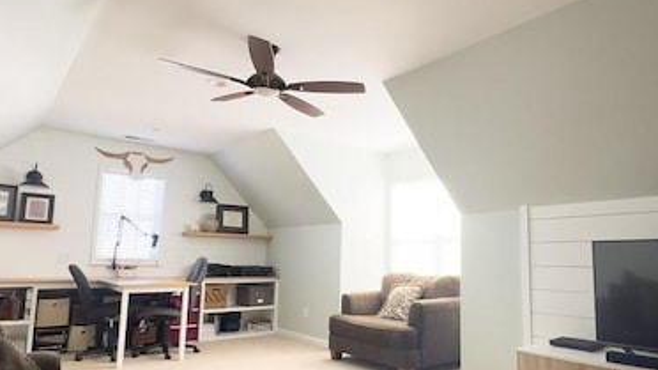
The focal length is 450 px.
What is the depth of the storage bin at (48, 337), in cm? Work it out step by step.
Opposite edges: (33, 339), (68, 339)
Physical size ≈ 38.1 cm
Size in pixels = 68 - 33 = 35 px
Depth = focal length · physical size / size in pixels = 450 · 38.1 / 35 = 489.9 cm
